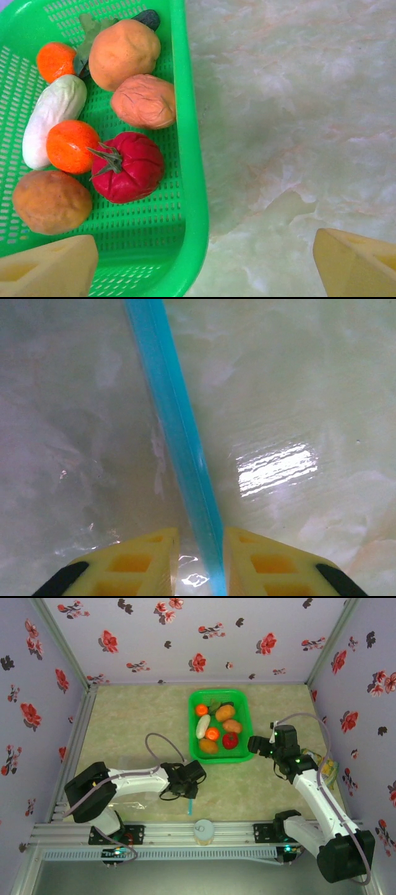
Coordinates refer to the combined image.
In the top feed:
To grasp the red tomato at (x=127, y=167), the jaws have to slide left.
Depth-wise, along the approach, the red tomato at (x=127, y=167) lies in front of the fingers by 5 inches.
